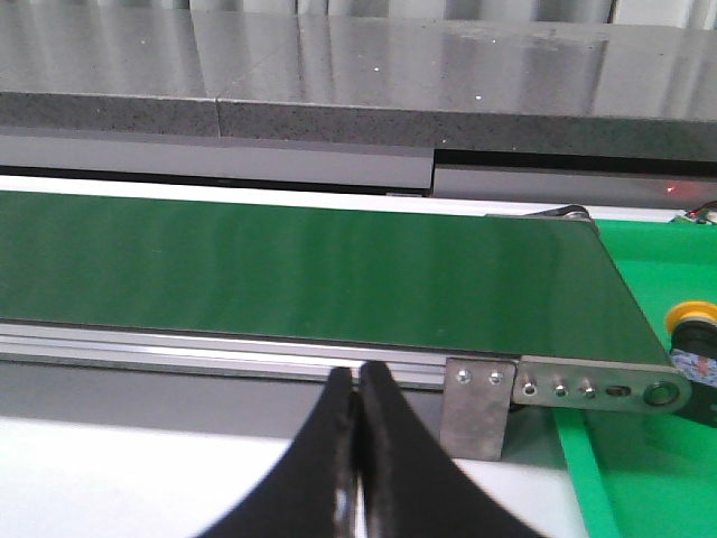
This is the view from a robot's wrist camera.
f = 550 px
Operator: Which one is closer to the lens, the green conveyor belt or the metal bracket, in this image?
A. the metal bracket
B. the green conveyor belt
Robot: A
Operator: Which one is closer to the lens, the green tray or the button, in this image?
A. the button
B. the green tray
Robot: B
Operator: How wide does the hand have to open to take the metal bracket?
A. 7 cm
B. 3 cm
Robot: B
